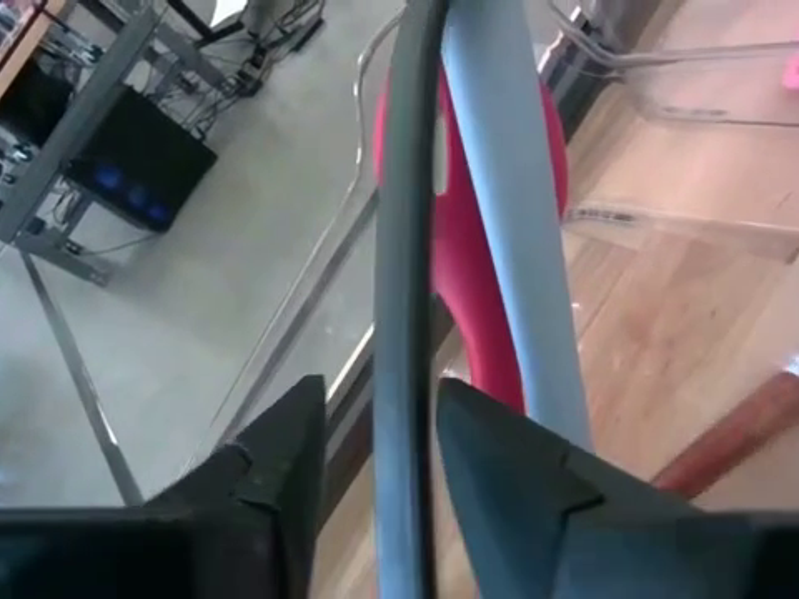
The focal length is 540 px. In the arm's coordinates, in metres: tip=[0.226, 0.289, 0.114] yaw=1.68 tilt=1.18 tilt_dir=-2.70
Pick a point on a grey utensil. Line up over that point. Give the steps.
Grey utensil: at (513, 250)
Going straight down, the gripper lands at: (570, 530)
Offset right in the image ~ 0.031 m, ignoring height (the point only appears left of the landing spot because of the viewpoint)
Offset up in the image ~ 0.030 m
Image right, in the arm's axes = (cos(yaw), sin(yaw)) = (cos(1.68), sin(1.68)) = (-0.109, 0.994)
Image up, in the arm's axes = (-sin(yaw), cos(yaw)) = (-0.994, -0.109)
Move = offset right * image right + offset up * image up = 0.031 * (-0.109, 0.994) + 0.030 * (-0.994, -0.109) = (-0.033, 0.028) m
Target = tip + move = (0.226, 0.289) + (-0.033, 0.028) = (0.193, 0.317) m
Distance to move = sqrt((-0.033)**2 + 0.028**2) = 0.043 m
Lined up to begin with (within 0.02 m)? 0.043 >= 0.02, so no
